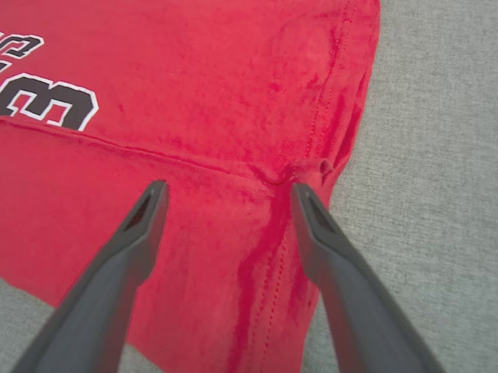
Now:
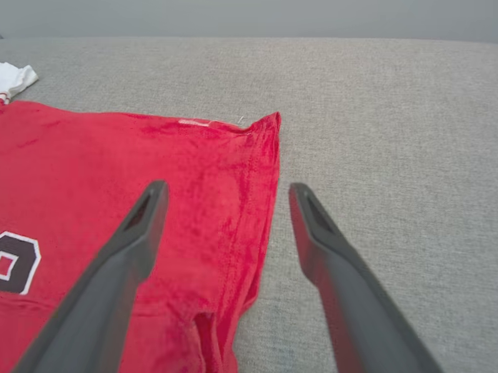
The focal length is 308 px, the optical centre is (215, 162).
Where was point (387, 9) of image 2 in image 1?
out of view
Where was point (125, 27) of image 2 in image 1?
out of view
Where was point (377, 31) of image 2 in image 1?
out of view
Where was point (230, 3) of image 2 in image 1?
out of view
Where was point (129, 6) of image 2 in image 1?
out of view
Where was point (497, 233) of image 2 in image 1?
out of view
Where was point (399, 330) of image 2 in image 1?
on the gripper
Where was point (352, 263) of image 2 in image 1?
on the gripper
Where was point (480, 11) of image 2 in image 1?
out of view
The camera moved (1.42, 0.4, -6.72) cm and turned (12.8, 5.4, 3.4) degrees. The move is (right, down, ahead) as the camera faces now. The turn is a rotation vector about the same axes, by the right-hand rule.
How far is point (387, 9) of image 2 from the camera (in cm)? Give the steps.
Same point in image 1: out of view, so can't triangulate
Depth ~ 47.0 cm
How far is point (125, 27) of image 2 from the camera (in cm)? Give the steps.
Same point in image 1: out of view, so can't triangulate
Depth ~ 64.3 cm
